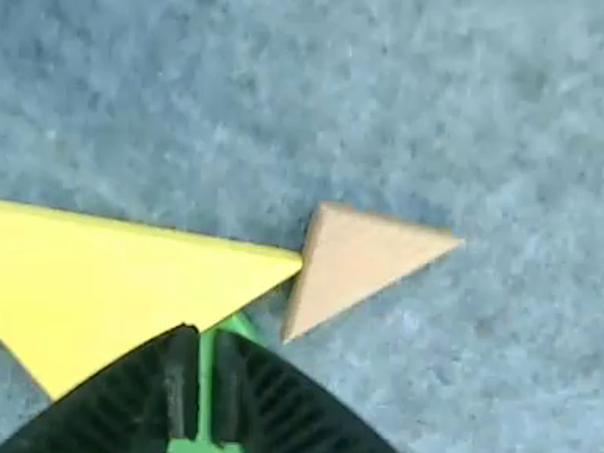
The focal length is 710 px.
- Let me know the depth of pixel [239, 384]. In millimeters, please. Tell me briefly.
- Estimated at 111 mm.
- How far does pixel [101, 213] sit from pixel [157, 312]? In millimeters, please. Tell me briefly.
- Looks like 27 mm.
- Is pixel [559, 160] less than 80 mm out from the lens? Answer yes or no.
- no
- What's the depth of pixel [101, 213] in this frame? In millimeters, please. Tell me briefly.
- Roughly 162 mm.
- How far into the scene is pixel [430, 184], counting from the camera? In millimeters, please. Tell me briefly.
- Somewhere near 169 mm.
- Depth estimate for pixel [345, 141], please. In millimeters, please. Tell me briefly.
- 164 mm from the camera.
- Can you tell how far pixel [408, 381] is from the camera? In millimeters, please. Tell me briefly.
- Roughly 183 mm.
